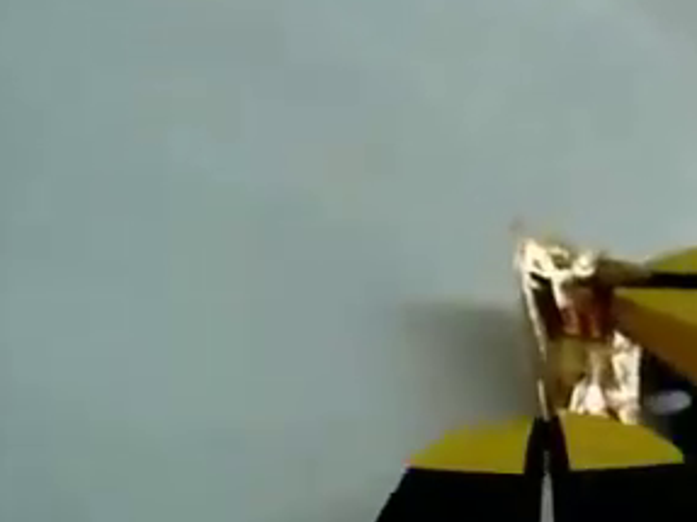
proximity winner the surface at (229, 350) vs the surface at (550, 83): The surface at (229, 350).
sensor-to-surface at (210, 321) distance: 0.125 m.
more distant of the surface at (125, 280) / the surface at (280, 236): The surface at (280, 236).
